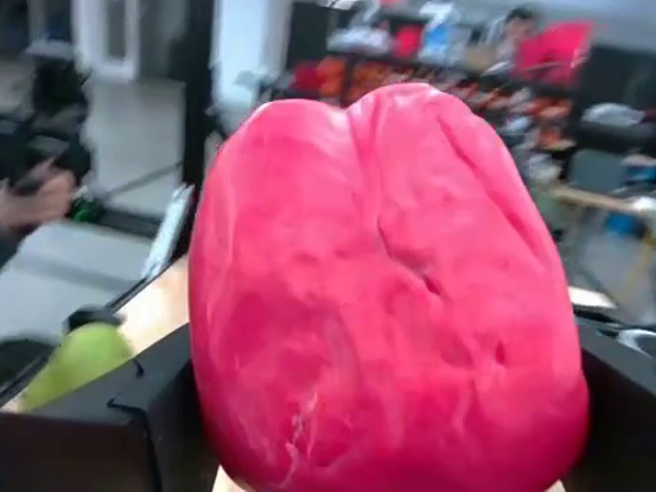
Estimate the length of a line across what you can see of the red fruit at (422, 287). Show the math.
True size ≈ 6.2 cm
Edge pixels: (191, 287), (566, 287)
Size in the image = 566 - 191 = 375 px
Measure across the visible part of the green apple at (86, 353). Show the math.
True size ≈ 9.4 cm
Edge pixels: (32, 381), (122, 336)
Size in the image = sqrt((122 - 32)^2 + (381 - 336)^2) = 101 px
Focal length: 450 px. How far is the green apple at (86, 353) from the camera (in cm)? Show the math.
Distance = focal length * true size / size in the image = 450 * 9.4 / 101 = 41.9 cm
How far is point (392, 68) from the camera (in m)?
2.267
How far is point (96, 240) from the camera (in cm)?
255.6
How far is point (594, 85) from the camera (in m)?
3.869
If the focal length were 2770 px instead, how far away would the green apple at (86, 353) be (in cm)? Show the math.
Distance = focal length * true size / size in the image = 2770 * 9.4 / 101 = 257.8 cm
